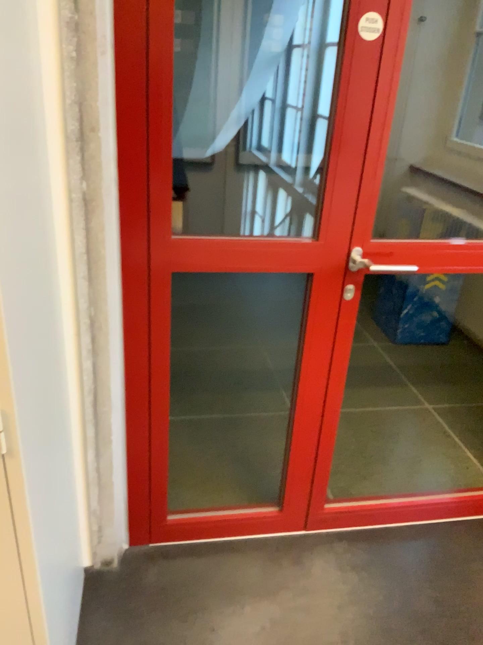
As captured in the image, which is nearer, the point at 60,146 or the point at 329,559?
the point at 60,146

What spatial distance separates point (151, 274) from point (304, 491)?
95 cm

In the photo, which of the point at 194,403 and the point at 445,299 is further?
the point at 445,299

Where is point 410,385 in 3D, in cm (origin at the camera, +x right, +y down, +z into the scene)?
(93, 38, 296)

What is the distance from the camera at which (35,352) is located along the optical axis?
1011mm

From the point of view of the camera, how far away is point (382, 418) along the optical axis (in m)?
2.66

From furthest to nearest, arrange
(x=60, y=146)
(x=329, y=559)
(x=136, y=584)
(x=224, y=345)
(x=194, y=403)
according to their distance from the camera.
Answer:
(x=224, y=345), (x=194, y=403), (x=329, y=559), (x=136, y=584), (x=60, y=146)

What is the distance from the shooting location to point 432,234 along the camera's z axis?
3100 mm

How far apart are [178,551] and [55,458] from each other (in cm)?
83

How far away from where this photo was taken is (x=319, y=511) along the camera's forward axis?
1931mm

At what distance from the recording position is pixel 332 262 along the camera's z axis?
1506 millimetres

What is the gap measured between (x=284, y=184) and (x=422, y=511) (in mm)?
2833

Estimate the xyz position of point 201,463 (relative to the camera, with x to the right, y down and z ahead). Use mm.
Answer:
(-166, 624, 2271)

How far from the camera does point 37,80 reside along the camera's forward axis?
1.05m

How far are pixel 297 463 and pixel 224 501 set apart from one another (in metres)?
0.42

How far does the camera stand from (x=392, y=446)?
2.45 metres

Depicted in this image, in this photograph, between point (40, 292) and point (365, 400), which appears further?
point (365, 400)

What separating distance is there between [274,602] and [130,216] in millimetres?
1251

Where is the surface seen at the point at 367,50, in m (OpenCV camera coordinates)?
(0.31, -0.64, 1.31)

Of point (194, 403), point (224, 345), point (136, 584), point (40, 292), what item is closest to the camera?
point (40, 292)

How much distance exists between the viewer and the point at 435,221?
312 centimetres

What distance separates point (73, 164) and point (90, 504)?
3.36 feet

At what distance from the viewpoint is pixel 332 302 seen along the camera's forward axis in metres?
1.59
